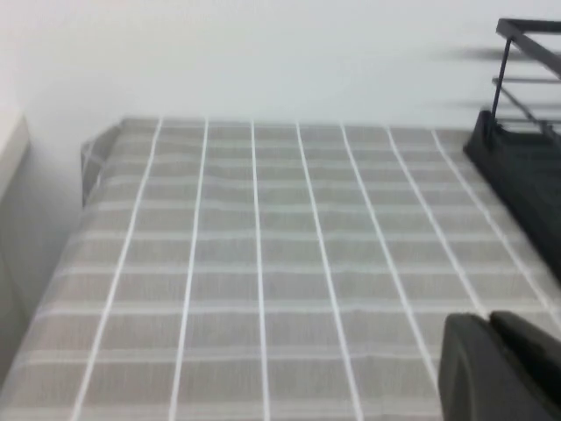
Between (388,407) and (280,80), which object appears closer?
(388,407)

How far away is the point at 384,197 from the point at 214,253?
0.17m

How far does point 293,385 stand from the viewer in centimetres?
29.8

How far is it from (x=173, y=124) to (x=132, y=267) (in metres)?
0.24

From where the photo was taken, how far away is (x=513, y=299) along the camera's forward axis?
36.6 centimetres

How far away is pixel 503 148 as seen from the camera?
48.5cm

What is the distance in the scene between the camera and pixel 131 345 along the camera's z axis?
31.8cm

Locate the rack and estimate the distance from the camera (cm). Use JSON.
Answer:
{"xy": [516, 167], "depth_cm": 45.7}

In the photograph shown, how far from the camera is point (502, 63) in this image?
0.52 meters

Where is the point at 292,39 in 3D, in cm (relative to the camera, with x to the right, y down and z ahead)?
(1.5, -17.7, 52.9)

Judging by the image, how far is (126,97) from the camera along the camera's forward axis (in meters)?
0.57

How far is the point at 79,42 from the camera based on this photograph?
535mm

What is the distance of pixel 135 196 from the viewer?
456mm

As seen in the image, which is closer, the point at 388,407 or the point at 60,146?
the point at 388,407

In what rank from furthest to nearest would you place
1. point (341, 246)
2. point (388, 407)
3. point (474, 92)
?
1. point (474, 92)
2. point (341, 246)
3. point (388, 407)

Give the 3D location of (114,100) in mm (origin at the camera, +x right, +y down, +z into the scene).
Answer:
(-175, -127, 575)

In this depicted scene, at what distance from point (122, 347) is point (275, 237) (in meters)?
0.15

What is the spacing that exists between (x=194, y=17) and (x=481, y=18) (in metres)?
0.28
